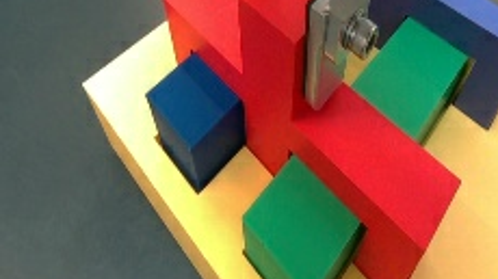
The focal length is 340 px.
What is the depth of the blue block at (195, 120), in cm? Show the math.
Physical size ≈ 4.5 cm
Edge pixels: (166, 150), (229, 87)
Size in pixels = √((229 - 166)² + (150 - 87)²) = 89 px
Depth = focal length · physical size / size in pixels = 340 · 4.5 / 89 = 17.2 cm
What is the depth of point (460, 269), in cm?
15.7
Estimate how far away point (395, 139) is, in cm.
13.6
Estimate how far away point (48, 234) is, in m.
0.220
